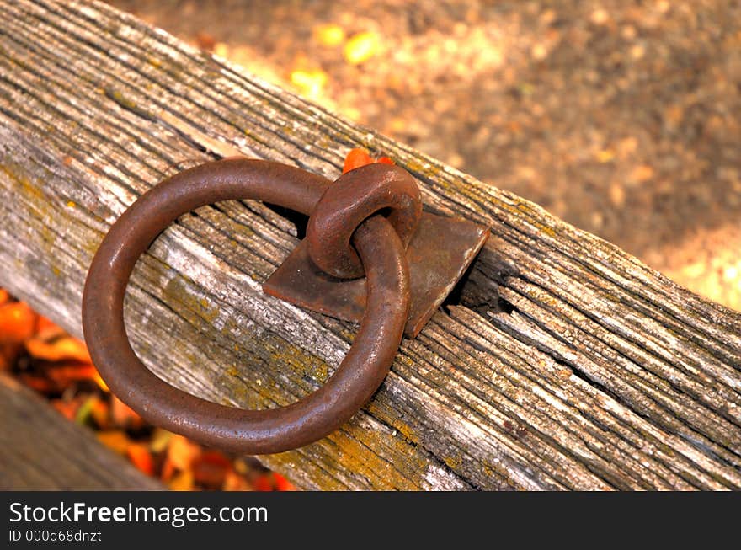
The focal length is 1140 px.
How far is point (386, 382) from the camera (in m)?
0.369
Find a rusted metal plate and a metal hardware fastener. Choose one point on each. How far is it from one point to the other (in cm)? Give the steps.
Rusted metal plate: pixel (423, 259), depth ≈ 39.1 cm
Metal hardware fastener: pixel (328, 249), depth ≈ 37.1 cm
Gap in the image plane ≈ 3.2 cm
Depth gap = 39.1 - 37.1 = 2.0 cm
Distance = √(gap in the image plane² + depth gap²) = √(3.2² + 2.0²) = 3.8 cm
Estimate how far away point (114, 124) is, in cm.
42.7
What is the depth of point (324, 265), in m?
0.378
